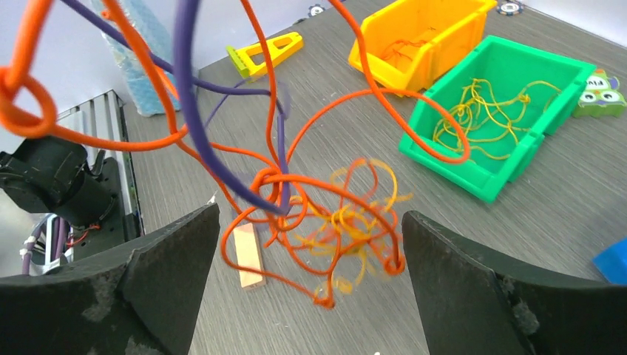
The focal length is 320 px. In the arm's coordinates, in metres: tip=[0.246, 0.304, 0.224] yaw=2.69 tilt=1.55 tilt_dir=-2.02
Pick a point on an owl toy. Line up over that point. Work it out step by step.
Owl toy: pixel (602, 100)
Going straight down, the gripper lands at: (351, 325)
Gap right in the picture ≈ 0.323 m
Gap up in the picture ≈ 0.231 m
Picture right, in the arm's axes = (cos(yaw), sin(yaw)) = (cos(2.69), sin(2.69)) = (-0.900, 0.436)
Picture up, in the arm's axes = (-sin(yaw), cos(yaw)) = (-0.436, -0.900)
Move = gap right × picture right + gap up × picture up = 0.323 × (-0.900, 0.436) + 0.231 × (-0.436, -0.900) = (-0.391, -0.067) m
New position = tip + move = (0.246, 0.304) + (-0.391, -0.067) = (-0.145, 0.237) m
Distance to move = √((-0.391)² + (-0.067)²) = 0.397 m
Lined up before moving (within 0.02 m)? 0.397 ≥ 0.02, so no
